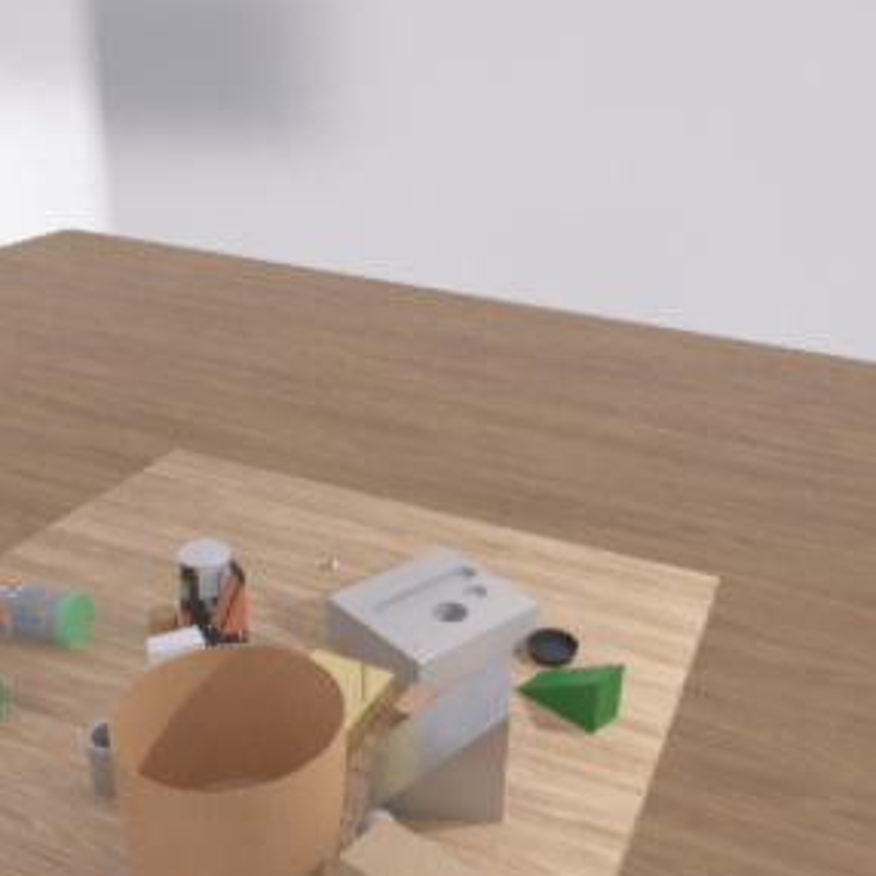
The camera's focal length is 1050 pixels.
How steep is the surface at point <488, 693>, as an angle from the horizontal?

45 degrees

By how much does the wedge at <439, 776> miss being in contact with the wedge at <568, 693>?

4 inches

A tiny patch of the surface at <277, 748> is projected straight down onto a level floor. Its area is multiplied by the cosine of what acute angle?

85 degrees

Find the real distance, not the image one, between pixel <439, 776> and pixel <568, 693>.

9 inches

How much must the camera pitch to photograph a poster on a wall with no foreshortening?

24 degrees

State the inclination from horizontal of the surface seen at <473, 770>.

90 degrees

